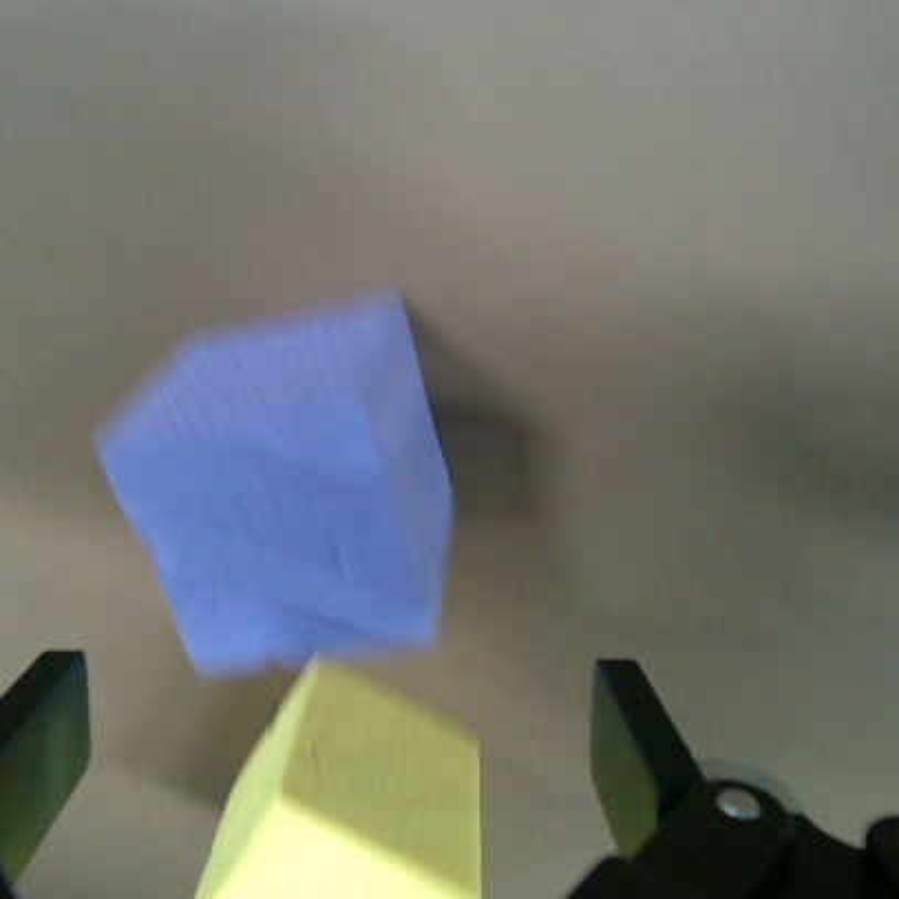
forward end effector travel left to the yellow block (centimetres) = 5.6
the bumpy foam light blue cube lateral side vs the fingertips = left
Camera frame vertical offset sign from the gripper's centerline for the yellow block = down
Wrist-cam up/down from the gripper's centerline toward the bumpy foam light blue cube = up
